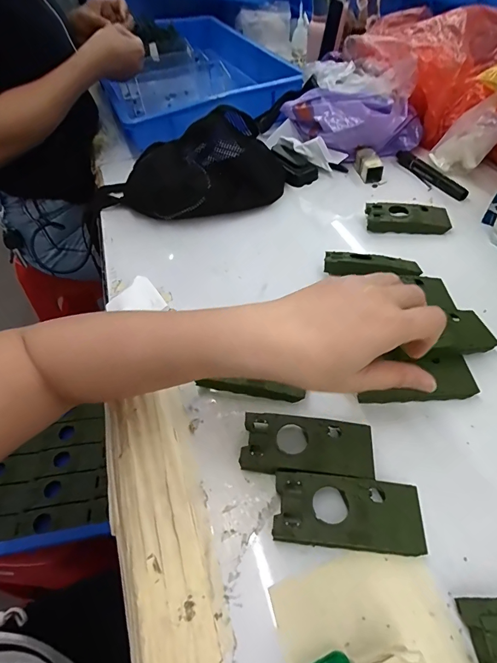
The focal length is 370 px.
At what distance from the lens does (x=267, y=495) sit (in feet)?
0.97

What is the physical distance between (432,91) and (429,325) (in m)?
0.51

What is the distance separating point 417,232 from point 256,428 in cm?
34.7

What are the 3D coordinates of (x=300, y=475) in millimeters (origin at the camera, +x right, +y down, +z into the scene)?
(40, 110, 283)

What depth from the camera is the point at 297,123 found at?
61.9cm

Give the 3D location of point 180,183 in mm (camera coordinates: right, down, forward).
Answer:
(-101, -220, 551)

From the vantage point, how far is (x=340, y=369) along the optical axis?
230 mm

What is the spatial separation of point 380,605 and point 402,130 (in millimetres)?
636

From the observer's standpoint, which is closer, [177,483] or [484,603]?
[484,603]

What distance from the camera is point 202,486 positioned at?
0.991 feet

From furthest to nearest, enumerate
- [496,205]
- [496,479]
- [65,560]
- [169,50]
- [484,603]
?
1. [169,50]
2. [65,560]
3. [496,205]
4. [496,479]
5. [484,603]

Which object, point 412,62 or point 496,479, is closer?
point 496,479

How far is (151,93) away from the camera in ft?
2.82

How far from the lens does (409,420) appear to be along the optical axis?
1.052 feet

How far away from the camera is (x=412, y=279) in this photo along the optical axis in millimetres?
393

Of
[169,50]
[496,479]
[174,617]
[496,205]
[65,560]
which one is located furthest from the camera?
[169,50]

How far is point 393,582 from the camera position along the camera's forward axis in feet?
0.83

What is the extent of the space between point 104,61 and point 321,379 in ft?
2.28

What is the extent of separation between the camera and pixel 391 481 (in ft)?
0.93

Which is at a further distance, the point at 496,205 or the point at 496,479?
the point at 496,205

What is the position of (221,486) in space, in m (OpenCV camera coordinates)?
(-0.022, 0.126, 0.302)

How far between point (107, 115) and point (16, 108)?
34.4 centimetres

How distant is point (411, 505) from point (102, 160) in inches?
28.77
